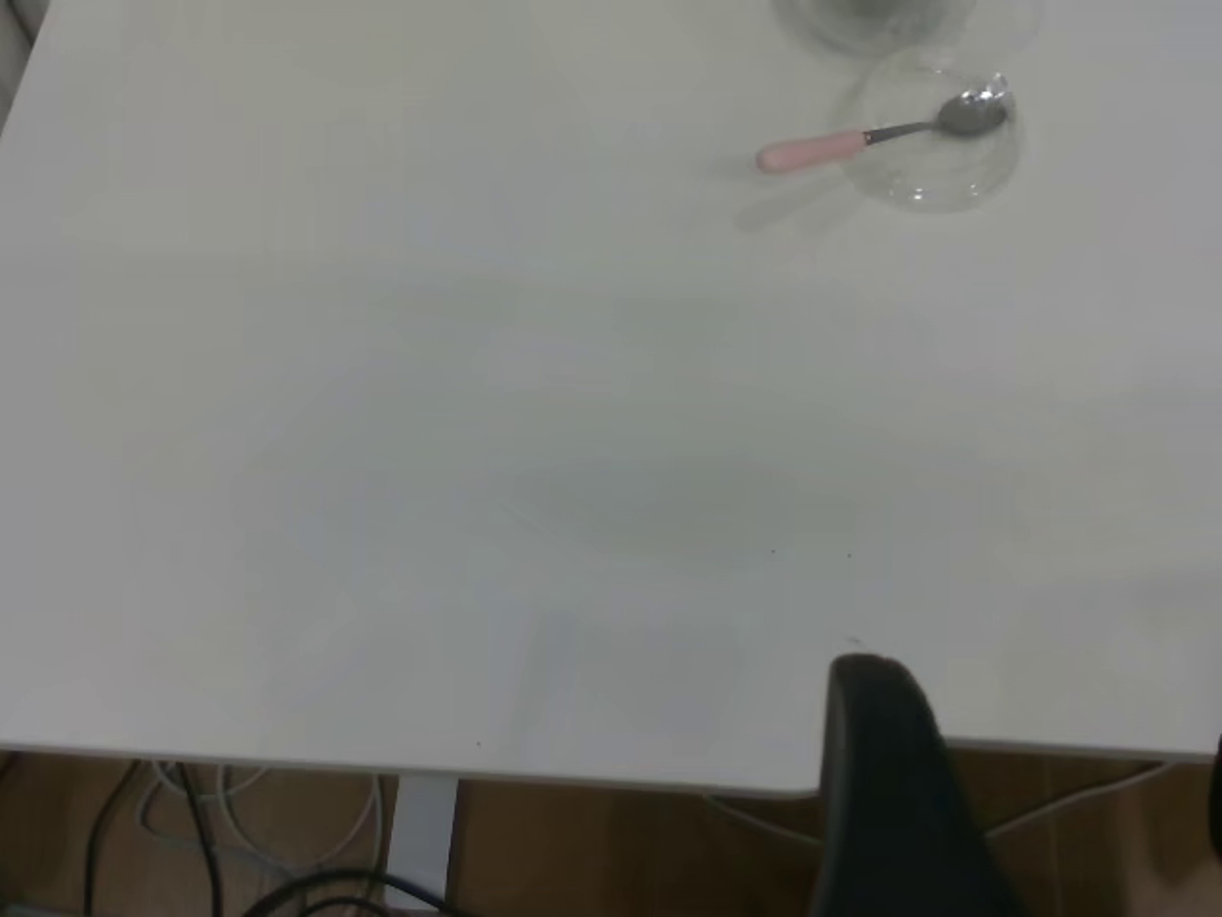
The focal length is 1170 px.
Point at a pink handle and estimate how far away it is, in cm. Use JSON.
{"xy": [795, 153], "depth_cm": 57.0}
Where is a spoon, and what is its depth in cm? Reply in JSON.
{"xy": [982, 109], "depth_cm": 57.7}
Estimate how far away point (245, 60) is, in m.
0.590
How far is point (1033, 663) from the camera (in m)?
0.467
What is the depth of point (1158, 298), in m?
0.535
